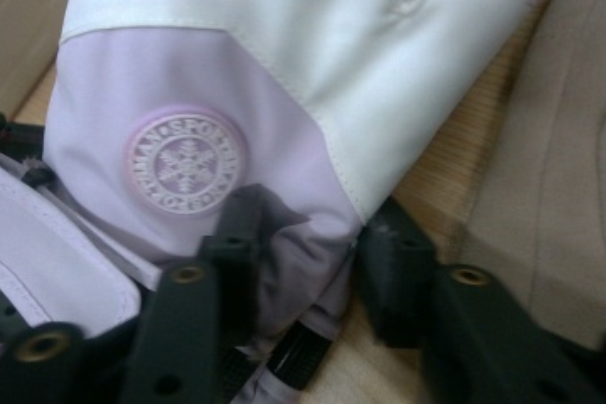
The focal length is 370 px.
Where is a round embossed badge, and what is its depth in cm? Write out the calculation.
Location: (186, 148)
Edge pixels: (128, 160), (243, 160)
Span in pixels = 243 - 128 = 115 px
Actual span ≈ 2.8 cm
Distance = focal length · actual span / span in pixels = 370 · 2.8 / 115 = 9.0 cm
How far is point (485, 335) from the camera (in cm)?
5.4
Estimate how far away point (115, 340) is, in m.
0.062
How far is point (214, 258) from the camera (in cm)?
7.3
